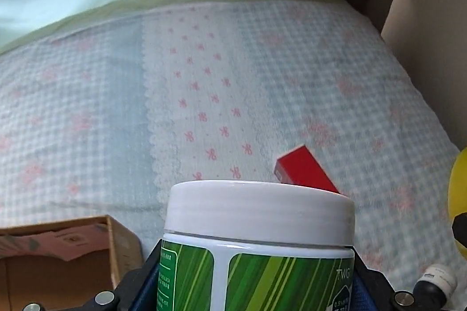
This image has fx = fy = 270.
would the cardboard box @ (67, 248) travel farther from the camera or closer to it on its way to the white lid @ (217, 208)? closer
Estimate the width of the white lid: is it below 3 centimeters? Yes or no? yes
So to get the green-labelled white jar to the cardboard box @ (67, 248), are we moving it closer to the camera or farther from the camera? farther
The green-labelled white jar doesn't move. Which way, right or left, does the cardboard box @ (67, 248) need to travel in the image to reach it? right
To get to the cardboard box @ (67, 248) in this view, which way must the white lid slide, left or right? left
Which direction on screen, down or up, brings the white lid to the green-labelled white jar? down
